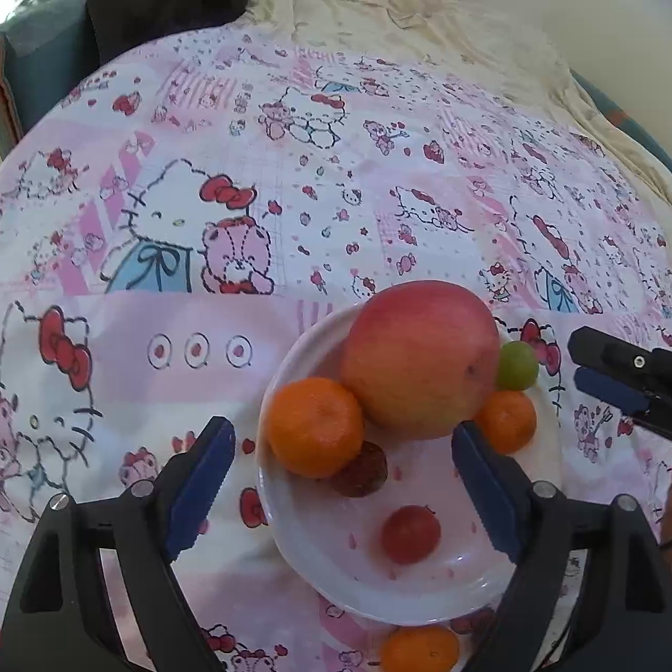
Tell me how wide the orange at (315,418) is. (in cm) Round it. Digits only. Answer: 4
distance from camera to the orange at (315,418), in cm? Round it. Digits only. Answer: 13
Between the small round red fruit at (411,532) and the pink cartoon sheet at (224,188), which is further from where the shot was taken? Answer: pink cartoon sheet
